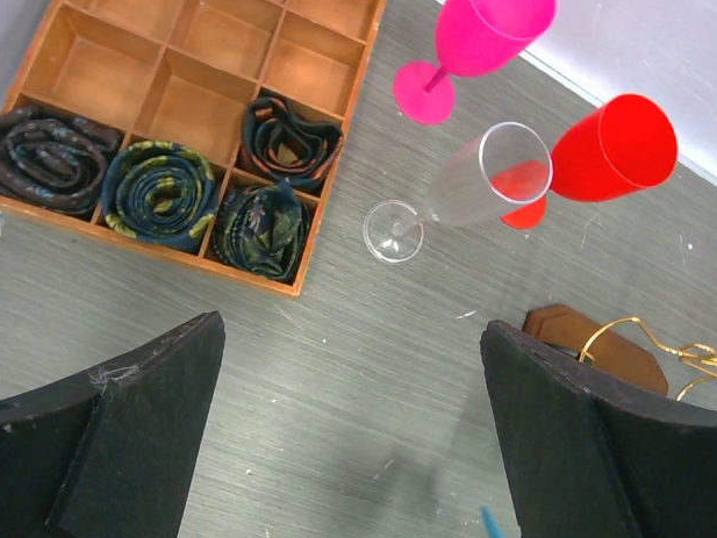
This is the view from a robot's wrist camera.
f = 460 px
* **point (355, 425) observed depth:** 442 millimetres
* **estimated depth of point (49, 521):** 68 millimetres
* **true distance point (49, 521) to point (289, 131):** 379 millimetres
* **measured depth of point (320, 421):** 433 millimetres
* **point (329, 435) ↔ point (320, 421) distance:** 16 millimetres
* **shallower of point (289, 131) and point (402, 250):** Point (289, 131)
